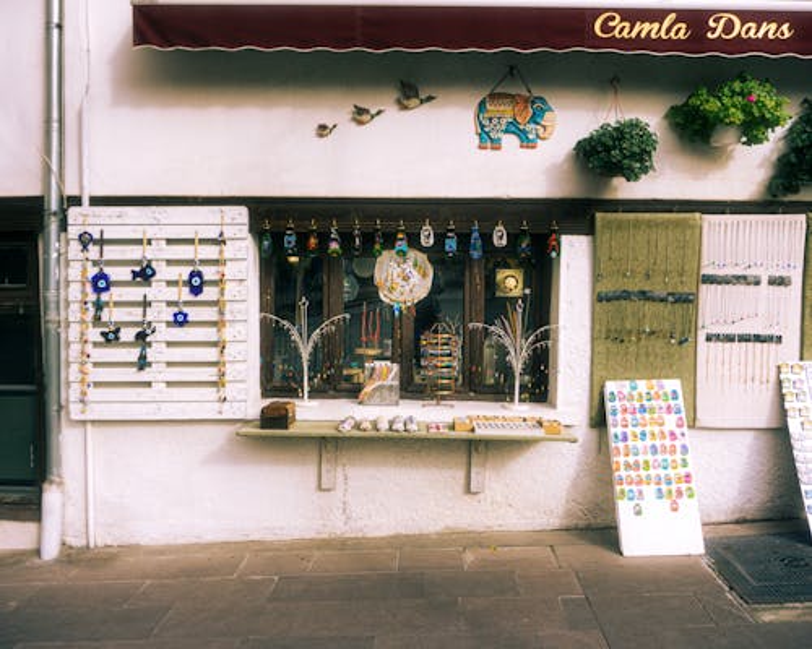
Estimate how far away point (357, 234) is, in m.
5.801
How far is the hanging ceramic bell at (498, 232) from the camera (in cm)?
555.9
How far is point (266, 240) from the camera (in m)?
5.676
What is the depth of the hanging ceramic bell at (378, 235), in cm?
565.2
